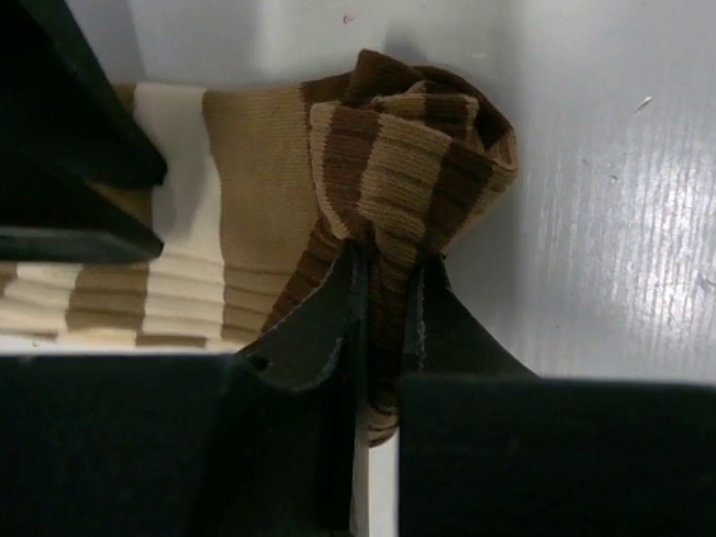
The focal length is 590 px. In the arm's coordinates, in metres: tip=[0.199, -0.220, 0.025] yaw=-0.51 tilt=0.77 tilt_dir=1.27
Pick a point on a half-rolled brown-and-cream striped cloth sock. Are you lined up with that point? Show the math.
Half-rolled brown-and-cream striped cloth sock: at (385, 155)
Spot straight below the gripper: (417, 242)
Offset right in the picture: about 0.002 m
Offset up in the picture: about 0.027 m
Picture right, in the arm's axes = (cos(yaw), sin(yaw)) = (cos(-0.51), sin(-0.51)) = (0.873, -0.488)
Picture up, in the arm's axes = (-sin(yaw), cos(yaw)) = (0.488, 0.873)
Move = offset right * picture right + offset up * picture up = 0.002 * (0.873, -0.488) + 0.027 * (0.488, 0.873) = (0.015, 0.023) m
New position = tip + move = (0.199, -0.220) + (0.015, 0.023) = (0.214, -0.197) m
Distance to move = sqrt(0.015^2 + 0.023^2) = 0.027 m
Lined up (within 0.02 m)? 0.027 >= 0.02, so no
